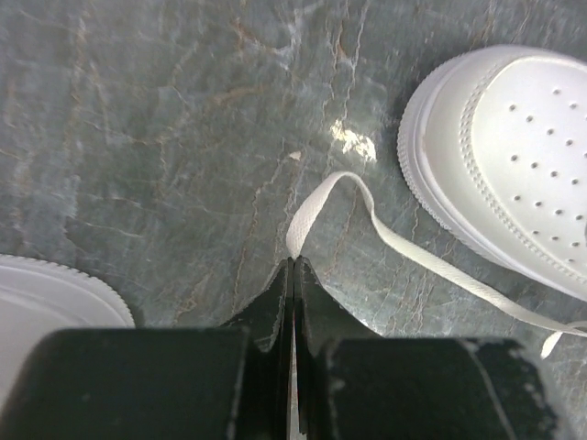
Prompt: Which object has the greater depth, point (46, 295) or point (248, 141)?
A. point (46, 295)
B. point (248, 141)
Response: B

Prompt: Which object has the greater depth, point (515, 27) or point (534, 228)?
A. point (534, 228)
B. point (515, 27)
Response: B

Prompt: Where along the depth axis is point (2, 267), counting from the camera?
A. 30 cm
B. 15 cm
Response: B

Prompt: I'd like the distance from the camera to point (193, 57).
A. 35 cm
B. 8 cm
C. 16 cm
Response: C

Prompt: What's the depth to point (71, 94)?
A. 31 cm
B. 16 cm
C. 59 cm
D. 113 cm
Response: B

